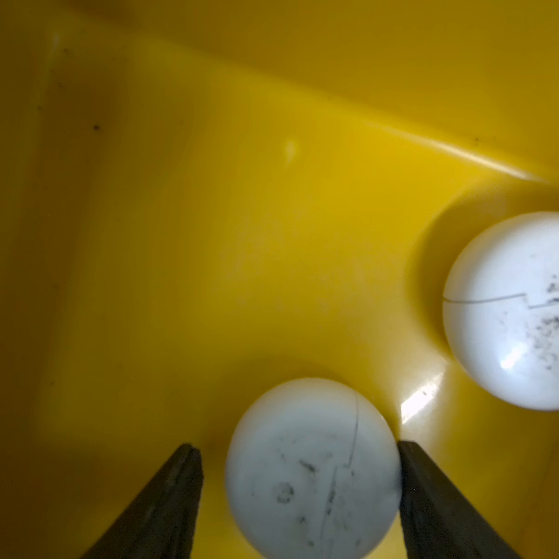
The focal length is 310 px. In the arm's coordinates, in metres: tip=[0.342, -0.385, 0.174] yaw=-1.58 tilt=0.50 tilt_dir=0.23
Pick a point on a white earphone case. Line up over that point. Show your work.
White earphone case: pixel (311, 474)
Where the gripper would land: (297, 454)
Error right in the picture: about 0.006 m
Error up in the picture: about 0.004 m
Picture right, in the arm's axes = (cos(yaw), sin(yaw)) = (cos(-1.58), sin(-1.58)) = (-0.009, -1.000)
Picture up, in the arm's axes = (-sin(yaw), cos(yaw)) = (1.000, -0.009)
Move = error right * picture right + error up * picture up = 0.006 * (-0.009, -1.000) + 0.004 * (1.000, -0.009) = (0.004, -0.006) m
New position = tip + move = (0.342, -0.385) + (0.004, -0.006) = (0.346, -0.391) m
Length of the move = sqrt(0.004^2 + (-0.006)^2) = 0.007 m
Already lined up (within 0.02 m)? 0.007 < 0.02, so yes
